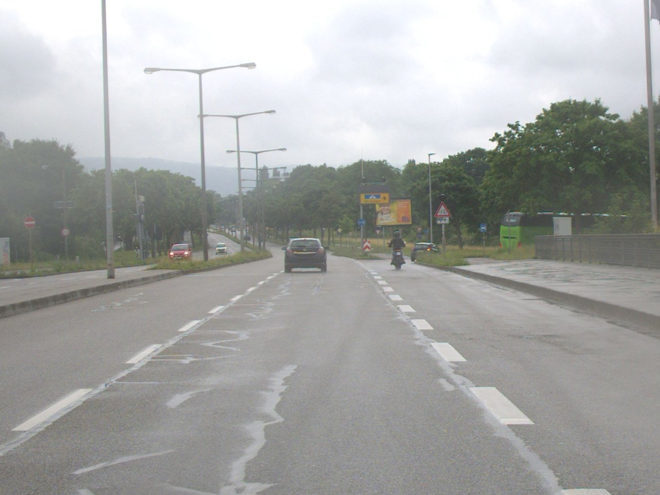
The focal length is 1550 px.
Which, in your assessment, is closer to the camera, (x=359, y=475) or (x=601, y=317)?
(x=359, y=475)

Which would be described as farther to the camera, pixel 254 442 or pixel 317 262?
pixel 317 262

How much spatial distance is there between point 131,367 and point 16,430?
5.25 meters

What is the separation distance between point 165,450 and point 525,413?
333 centimetres

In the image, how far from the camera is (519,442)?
10.7 meters

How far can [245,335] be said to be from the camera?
2156 centimetres

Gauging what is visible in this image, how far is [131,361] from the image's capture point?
17204 millimetres

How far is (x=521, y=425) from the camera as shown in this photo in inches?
459

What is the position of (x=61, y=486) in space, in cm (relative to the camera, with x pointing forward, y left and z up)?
(890, 154, -136)

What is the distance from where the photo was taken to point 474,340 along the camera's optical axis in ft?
66.9

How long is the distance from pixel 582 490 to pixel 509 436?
227 cm

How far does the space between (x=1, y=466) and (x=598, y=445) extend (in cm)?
396

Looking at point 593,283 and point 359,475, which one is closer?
point 359,475

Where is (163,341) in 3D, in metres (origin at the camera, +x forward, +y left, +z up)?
(20.38, 2.19, -1.23)

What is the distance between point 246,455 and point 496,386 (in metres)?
4.62

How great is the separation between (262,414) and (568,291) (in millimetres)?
21691

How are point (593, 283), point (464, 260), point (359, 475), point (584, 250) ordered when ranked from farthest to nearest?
point (464, 260), point (584, 250), point (593, 283), point (359, 475)

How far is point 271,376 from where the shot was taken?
603 inches

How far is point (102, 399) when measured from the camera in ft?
43.8

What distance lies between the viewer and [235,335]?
70.7 feet

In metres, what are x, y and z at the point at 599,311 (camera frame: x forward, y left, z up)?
(27.12, -4.72, -1.12)

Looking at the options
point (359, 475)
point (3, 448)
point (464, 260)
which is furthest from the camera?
point (464, 260)

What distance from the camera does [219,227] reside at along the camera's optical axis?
257 feet
